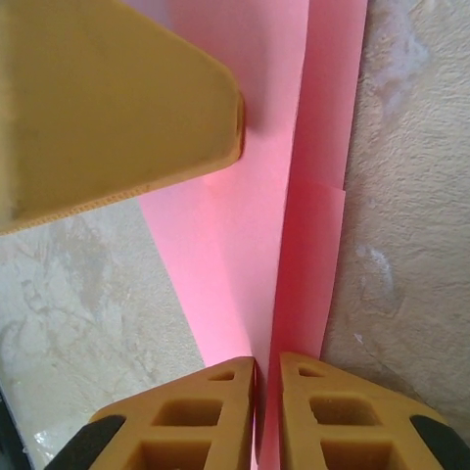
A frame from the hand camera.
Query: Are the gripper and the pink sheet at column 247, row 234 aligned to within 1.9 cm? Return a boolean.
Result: False
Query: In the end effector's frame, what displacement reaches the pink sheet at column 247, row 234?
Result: Left 0.5 cm, then up 3.0 cm, then forward 1.6 cm
